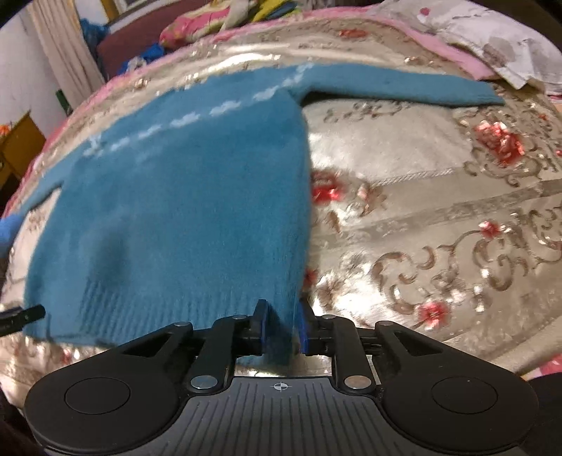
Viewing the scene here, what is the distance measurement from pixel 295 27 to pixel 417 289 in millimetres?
929

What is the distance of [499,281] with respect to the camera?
0.160 metres

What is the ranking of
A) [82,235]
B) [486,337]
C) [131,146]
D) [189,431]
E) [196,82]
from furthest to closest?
[196,82] > [131,146] > [82,235] > [486,337] > [189,431]

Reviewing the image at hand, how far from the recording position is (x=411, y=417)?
1.67 inches

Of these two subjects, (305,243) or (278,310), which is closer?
(278,310)

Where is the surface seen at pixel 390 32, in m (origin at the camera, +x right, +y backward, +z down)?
(0.329, -0.557, -0.649)

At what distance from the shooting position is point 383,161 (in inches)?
9.92

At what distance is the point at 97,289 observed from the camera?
214 mm

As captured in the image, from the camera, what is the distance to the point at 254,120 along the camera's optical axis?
0.301m

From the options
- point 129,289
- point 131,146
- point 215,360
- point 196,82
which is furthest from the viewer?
point 196,82

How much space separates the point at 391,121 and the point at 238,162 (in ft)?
0.635

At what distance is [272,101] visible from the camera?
12.32 inches

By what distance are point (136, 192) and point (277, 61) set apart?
0.450 meters

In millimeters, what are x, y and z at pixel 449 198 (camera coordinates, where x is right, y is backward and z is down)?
(162, -215, -44)

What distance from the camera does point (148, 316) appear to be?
0.195 m

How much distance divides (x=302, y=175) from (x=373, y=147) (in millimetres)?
96

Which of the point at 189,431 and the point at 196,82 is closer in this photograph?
the point at 189,431

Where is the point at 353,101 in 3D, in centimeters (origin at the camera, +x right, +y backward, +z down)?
(9.7, -31.3, -19.6)

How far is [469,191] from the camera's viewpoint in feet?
0.707

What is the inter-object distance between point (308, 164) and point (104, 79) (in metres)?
2.543

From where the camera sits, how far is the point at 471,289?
0.541 feet

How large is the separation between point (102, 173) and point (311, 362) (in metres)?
0.400

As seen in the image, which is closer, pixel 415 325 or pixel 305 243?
pixel 415 325
